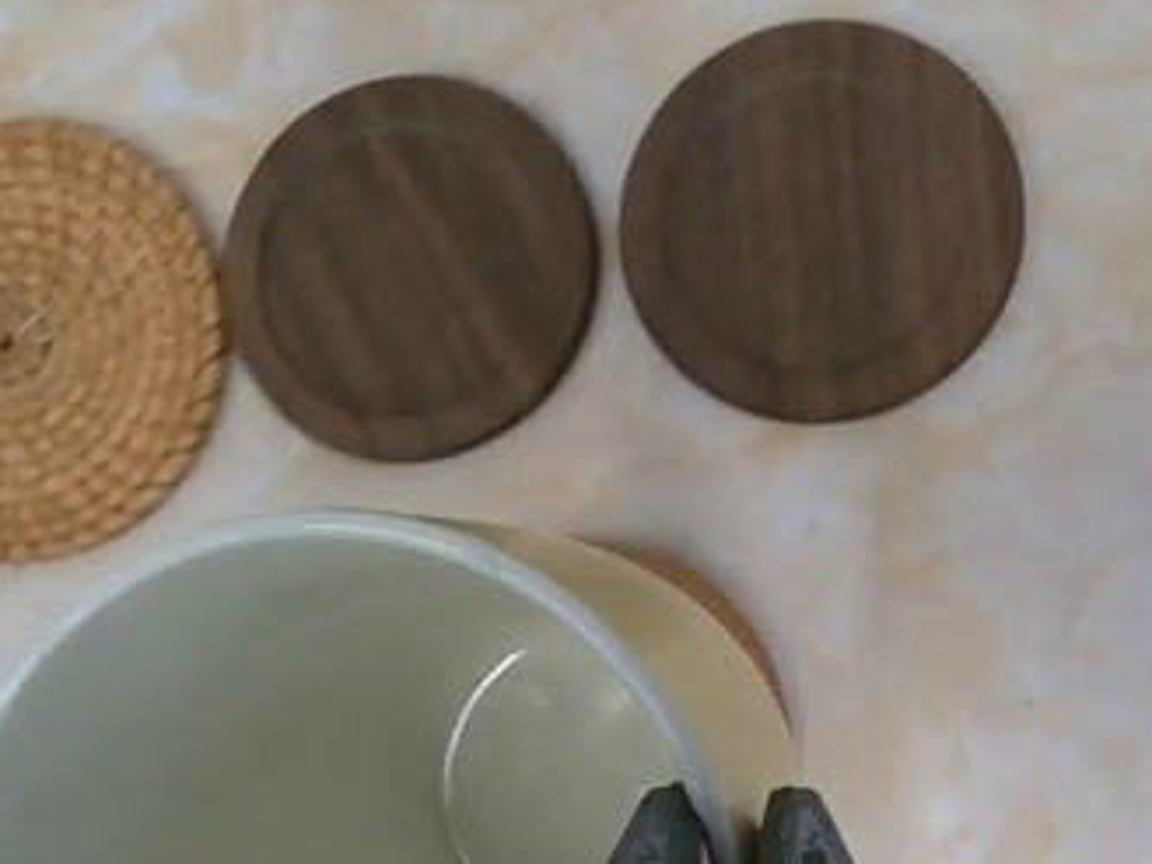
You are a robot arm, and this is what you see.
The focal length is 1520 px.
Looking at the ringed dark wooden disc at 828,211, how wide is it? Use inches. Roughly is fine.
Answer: 3 inches
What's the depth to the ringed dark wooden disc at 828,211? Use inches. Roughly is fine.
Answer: 13 inches
